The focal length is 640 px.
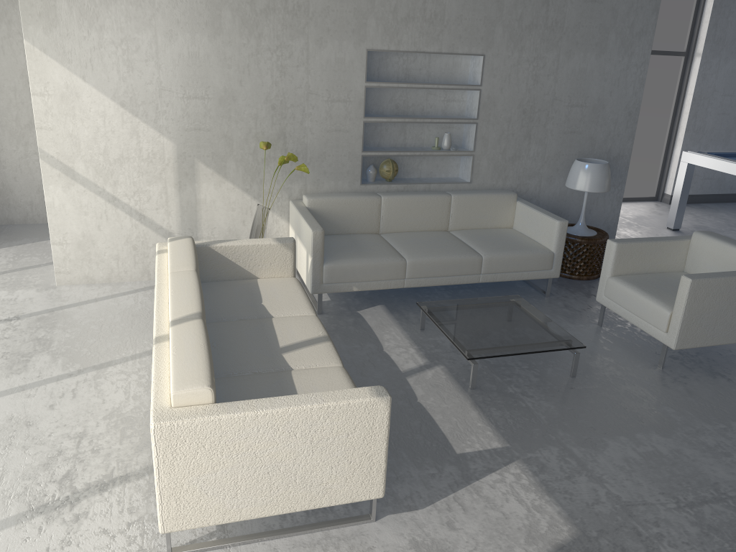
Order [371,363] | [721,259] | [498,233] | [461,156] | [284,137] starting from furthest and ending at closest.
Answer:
[461,156]
[498,233]
[284,137]
[721,259]
[371,363]

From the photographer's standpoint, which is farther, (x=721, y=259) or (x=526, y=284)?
(x=526, y=284)

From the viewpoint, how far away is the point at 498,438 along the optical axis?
3030 mm

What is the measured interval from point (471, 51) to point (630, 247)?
73.8 inches

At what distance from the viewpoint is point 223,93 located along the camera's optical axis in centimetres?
438

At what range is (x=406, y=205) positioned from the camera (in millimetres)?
4806

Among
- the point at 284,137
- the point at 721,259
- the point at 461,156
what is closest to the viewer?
the point at 721,259

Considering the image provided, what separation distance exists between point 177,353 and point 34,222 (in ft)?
14.2

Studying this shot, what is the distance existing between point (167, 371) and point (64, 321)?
205cm

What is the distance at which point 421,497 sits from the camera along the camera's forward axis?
261 centimetres

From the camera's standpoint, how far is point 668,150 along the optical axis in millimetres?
7784

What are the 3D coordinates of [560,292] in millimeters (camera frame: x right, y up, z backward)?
(1466, -129, -4860)

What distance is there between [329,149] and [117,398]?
239cm

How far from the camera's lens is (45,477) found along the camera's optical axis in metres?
2.62

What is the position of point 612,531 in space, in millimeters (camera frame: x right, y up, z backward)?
(951, -996, -2484)

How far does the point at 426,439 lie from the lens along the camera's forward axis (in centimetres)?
300

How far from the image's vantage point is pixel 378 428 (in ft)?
7.38

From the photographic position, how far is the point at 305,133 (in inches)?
183

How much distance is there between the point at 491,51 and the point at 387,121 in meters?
0.95

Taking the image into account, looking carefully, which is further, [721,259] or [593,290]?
[593,290]

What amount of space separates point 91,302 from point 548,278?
127 inches

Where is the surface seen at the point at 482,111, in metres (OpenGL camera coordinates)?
(0.89, 1.28, -4.98)

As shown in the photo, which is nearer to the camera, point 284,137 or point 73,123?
point 73,123
